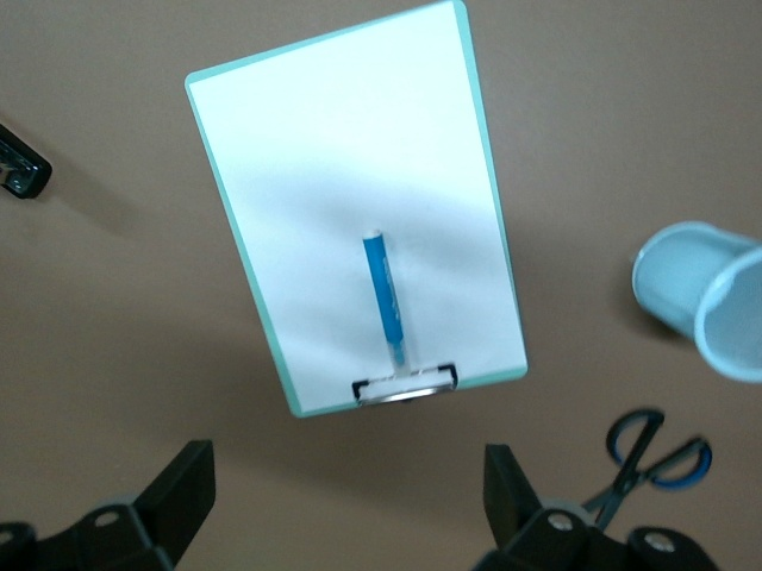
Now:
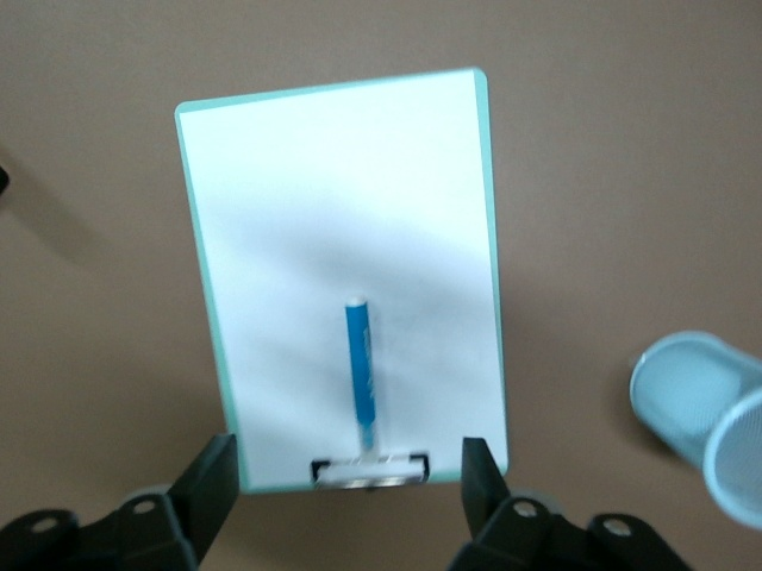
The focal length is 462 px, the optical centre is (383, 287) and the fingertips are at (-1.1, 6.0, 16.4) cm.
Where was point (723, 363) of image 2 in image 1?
[716, 246]
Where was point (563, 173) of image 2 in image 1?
[548, 87]
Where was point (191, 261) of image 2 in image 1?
[221, 220]
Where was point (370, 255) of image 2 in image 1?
[379, 191]
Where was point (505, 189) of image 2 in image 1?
[495, 111]
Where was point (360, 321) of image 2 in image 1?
[378, 251]
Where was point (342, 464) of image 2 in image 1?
[379, 381]
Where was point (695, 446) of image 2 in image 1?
[690, 321]
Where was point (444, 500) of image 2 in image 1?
[474, 403]
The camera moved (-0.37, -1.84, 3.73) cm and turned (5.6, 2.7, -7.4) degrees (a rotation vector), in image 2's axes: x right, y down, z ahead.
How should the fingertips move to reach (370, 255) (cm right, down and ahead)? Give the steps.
In image 1: (379, 191)
Lens distortion: small
Corrected for the turn = (379, 191) rotated by (-5.6, -2.7, 7.4) degrees = (367, 236)
Shift in y = 236 - 255 = -19 px
Pixels from centre = 236 - 287 = -51 px
Depth = (focal length · move down - pixels from centre · move ahead) / shift = (462 · (-1.84) - (-51) · 3.73) / (-19) = (-850.08 - (-190.23)) / (-19) = -659.85 / (-19) = 34.7 cm
Right of the camera = (x - centre x) · depth / focal length = (370 - 383) · 34.7 / 462 = -1.0 cm
Down from the camera = (y - centre y) · depth / focal length = (255 - 287) · 34.7 / 462 = -2.4 cm
From the fingertips = (right, down, depth) - fingertips = (-1.0, -2.4, 34.7) - (-1.1, 6.0, 16.4) = (0.1, -8.4, 18.3) cm
Would the fingertips close on that exact spot? no
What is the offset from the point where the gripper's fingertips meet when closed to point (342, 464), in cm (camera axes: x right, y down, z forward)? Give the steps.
In image 1: (379, 381)
Lens distortion: small
Corrected for the turn = (379, 381) rotated by (-5.6, -2.7, 7.4) degrees = (341, 427)
Shift in y = 427 - 464 = -37 px
Pixels from centre = 427 - 287 = 140 px
Depth = (focal length · move down - pixels from centre · move ahead) / shift = (462 · (-1.84) - 140 · 3.73) / (-37) = (-850.08 - 522.2) / (-37) = -1372.28 / (-37) = 37.1 cm
Right of the camera = (x - centre x) · depth / focal length = (342 - 383) · 37.1 / 462 = -3.3 cm
Down from the camera = (y - centre y) · depth / focal length = (464 - 287) · 37.1 / 462 = 14.2 cm
From the fingertips = (right, down, depth) - fingertips = (-3.3, 14.2, 37.1) - (-1.1, 6.0, 16.4) = (-2.2, 8.2, 20.7) cm
Would the fingertips close on that exact spot? no
